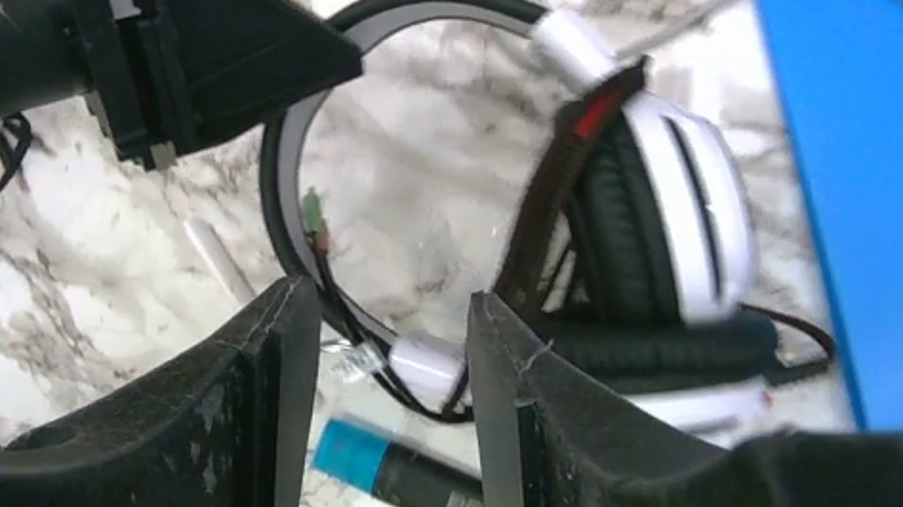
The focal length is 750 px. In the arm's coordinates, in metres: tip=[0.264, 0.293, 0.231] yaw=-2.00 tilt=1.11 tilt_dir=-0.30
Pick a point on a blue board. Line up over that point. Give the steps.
Blue board: pixel (896, 92)
Going straight down, the gripper lands at: (524, 351)
Offset right in the image ~ 0.168 m
Offset up in the image ~ 0.104 m
Image right, in the arm's axes = (cos(yaw), sin(yaw)) = (cos(-2.00), sin(-2.00)) = (-0.416, -0.909)
Image up, in the arm's axes = (-sin(yaw), cos(yaw)) = (0.909, -0.416)
Move = offset right * image right + offset up * image up = 0.168 * (-0.416, -0.909) + 0.104 * (0.909, -0.416) = (0.025, -0.196) m
Goal = tip + move = (0.264, 0.293) + (0.025, -0.196) = (0.289, 0.097) m
Distance to move = sqrt(0.025**2 + (-0.196)**2) = 0.198 m
Lined up before moving (within 0.02 m)? 0.198 >= 0.02, so no
